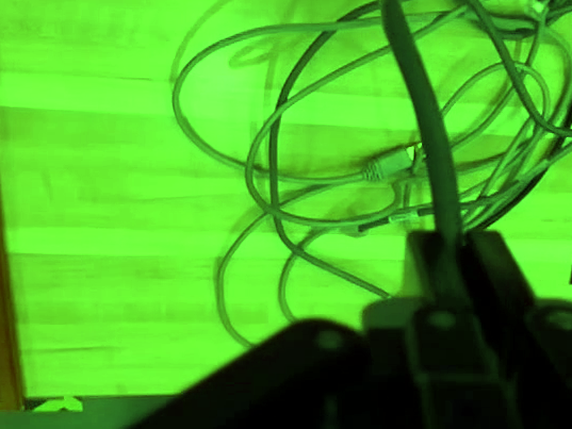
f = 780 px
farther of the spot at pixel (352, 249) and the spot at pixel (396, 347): The spot at pixel (352, 249)
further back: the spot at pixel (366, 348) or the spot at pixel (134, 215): The spot at pixel (134, 215)
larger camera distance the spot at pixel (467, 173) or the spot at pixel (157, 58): The spot at pixel (467, 173)
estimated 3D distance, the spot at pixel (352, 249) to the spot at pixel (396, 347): 509 millimeters
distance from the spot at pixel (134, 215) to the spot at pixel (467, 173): 255 millimeters
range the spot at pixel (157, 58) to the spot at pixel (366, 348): 421 millimeters
